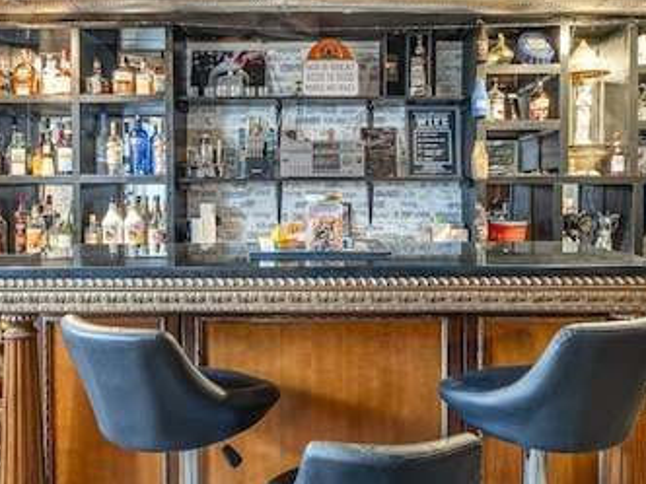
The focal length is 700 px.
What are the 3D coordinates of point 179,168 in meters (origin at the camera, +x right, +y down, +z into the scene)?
(-0.89, -0.46, 4.33)

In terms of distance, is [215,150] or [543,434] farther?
[215,150]

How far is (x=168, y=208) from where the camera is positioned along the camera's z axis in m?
4.22

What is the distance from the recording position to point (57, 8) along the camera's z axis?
294 cm

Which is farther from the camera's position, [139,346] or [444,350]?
[444,350]

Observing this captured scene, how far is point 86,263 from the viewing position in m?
2.18

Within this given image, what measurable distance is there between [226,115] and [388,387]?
9.23 feet

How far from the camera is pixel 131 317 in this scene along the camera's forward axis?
217cm

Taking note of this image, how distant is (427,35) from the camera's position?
169 inches

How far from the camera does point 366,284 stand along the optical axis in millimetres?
2033

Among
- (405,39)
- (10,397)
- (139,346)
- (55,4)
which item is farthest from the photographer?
(405,39)

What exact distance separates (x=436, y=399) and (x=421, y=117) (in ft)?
8.69

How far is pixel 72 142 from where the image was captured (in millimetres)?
4136

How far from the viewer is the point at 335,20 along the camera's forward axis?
13.4 feet

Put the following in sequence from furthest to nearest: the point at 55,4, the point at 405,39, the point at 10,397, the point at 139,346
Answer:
the point at 405,39, the point at 55,4, the point at 10,397, the point at 139,346

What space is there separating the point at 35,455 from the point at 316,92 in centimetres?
275

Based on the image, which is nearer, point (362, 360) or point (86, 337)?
point (86, 337)

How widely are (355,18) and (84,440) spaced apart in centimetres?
283

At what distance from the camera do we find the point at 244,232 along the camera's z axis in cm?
462

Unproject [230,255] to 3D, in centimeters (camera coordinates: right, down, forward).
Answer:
(-33, 5, 251)

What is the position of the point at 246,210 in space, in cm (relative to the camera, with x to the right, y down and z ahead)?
(-51, -21, 460)

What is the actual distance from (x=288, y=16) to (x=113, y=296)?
240 cm

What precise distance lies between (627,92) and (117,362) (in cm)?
366
